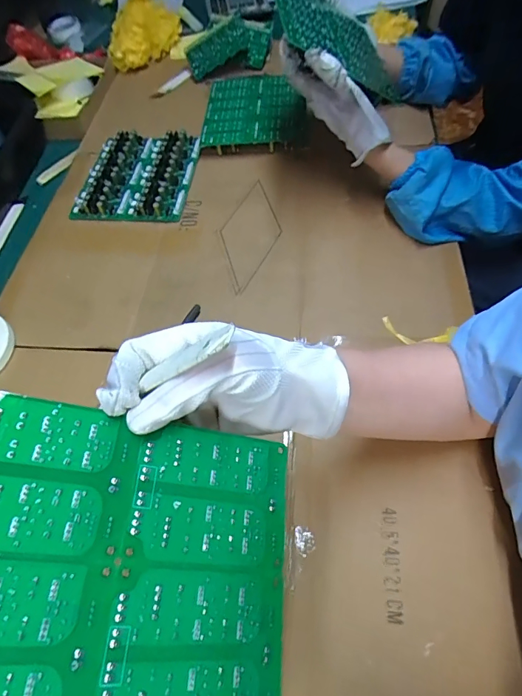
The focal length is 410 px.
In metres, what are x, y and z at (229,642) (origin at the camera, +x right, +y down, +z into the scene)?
(-0.015, 0.143, 0.201)

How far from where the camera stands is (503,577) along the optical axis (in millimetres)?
347

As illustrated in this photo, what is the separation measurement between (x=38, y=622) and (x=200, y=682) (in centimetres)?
7.7

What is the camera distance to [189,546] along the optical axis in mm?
211

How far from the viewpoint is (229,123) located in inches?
27.65

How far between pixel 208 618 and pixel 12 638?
0.083 metres

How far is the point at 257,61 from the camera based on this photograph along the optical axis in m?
0.831

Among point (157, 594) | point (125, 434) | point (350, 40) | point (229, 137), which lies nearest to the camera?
point (157, 594)

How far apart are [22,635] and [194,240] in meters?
0.499

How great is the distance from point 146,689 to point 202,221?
55.1cm

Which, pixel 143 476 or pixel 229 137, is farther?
pixel 229 137

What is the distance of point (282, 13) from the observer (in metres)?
0.498

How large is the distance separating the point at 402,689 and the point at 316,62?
59.7cm

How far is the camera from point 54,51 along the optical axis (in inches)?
33.42

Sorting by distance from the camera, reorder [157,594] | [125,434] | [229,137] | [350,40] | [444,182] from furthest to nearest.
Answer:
[229,137]
[350,40]
[444,182]
[125,434]
[157,594]

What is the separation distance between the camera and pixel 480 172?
53.1cm

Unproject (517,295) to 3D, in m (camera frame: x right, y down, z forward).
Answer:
(0.198, -0.040, 0.319)

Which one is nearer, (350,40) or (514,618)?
(514,618)

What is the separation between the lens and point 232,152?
68.9 centimetres

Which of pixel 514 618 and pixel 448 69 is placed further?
pixel 448 69

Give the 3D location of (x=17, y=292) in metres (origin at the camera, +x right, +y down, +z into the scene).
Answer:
(-0.330, -0.076, 0.561)

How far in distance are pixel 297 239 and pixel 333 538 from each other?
1.253 feet

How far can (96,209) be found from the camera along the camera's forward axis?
618 mm
